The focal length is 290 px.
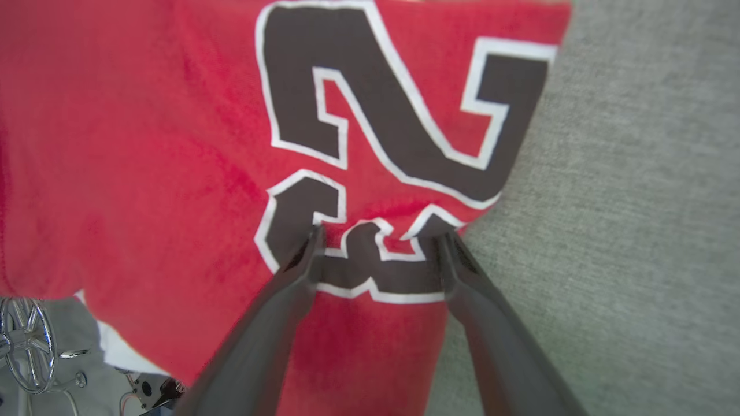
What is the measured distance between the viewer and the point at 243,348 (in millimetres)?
61

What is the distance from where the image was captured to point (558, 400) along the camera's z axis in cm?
5.2

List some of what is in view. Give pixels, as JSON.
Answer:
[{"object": "garment", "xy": [174, 144]}]
